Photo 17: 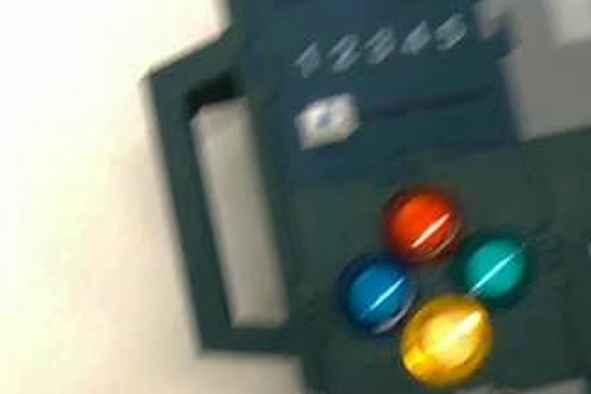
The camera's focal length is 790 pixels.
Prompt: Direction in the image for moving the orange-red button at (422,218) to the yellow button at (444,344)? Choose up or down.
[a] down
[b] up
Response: a

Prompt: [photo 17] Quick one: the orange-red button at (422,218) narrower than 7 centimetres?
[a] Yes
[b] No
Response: a

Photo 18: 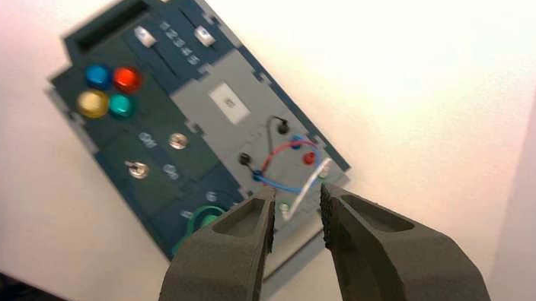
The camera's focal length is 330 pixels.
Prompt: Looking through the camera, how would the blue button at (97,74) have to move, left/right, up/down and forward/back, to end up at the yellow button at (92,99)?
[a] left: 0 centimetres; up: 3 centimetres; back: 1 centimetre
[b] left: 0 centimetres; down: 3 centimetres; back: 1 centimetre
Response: b

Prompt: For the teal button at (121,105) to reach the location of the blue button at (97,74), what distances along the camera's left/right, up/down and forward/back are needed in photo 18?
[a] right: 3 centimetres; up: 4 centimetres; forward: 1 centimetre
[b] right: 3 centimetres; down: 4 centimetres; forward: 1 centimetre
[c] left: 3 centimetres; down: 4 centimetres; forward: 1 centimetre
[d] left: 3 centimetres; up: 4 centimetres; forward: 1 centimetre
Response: d

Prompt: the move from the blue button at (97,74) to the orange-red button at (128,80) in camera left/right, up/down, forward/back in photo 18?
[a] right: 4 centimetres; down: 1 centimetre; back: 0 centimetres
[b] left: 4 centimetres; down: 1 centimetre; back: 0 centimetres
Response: a

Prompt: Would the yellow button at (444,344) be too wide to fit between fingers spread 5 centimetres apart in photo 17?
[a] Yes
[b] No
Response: b

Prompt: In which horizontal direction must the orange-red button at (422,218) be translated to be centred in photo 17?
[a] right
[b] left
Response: b

